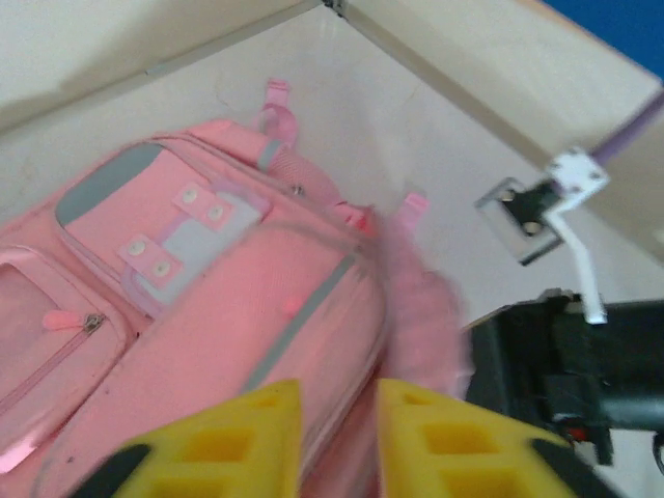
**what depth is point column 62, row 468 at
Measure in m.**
0.251

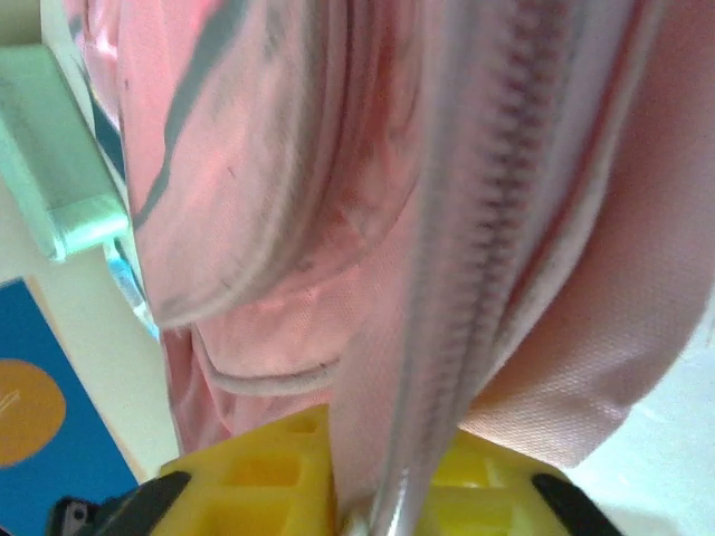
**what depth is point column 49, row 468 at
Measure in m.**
0.697

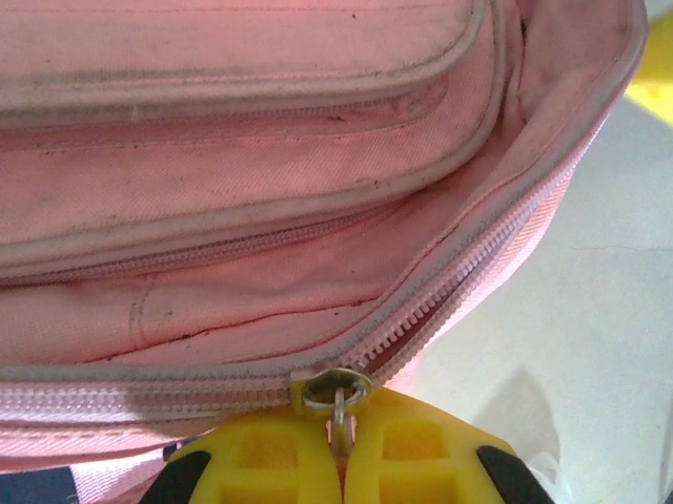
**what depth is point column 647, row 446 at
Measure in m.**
0.258

